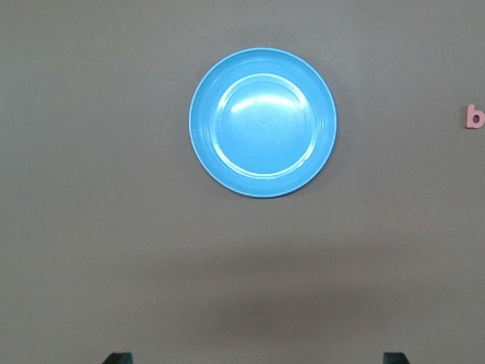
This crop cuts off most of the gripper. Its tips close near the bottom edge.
Q: What is the depth gap between the gripper fingertips and the blue plate at (262,126), along the approach direction only? Roughly is fine.
A: 17 inches
Q: Using the camera on my hand, how far up or down is the blue plate at (262,126) from where I point? Roughly is fine.
A: 5 inches up
